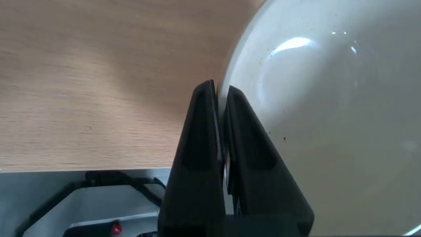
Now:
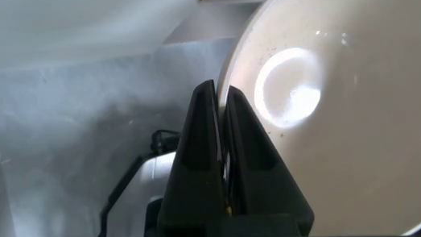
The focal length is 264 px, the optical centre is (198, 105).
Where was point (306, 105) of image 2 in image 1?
out of view
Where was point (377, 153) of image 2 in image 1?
out of view
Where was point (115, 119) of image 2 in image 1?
hidden
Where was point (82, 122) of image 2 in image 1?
hidden
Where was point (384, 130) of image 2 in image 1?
out of view
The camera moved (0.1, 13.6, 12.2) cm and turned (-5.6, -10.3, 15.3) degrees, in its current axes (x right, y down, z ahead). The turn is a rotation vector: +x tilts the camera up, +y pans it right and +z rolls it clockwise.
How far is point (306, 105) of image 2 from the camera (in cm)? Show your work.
Same point in image 1: out of view, so can't triangulate
Depth by eye ≈ 18.5 cm
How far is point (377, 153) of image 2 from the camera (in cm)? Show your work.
Same point in image 1: out of view, so can't triangulate
Depth by eye ≈ 17.6 cm
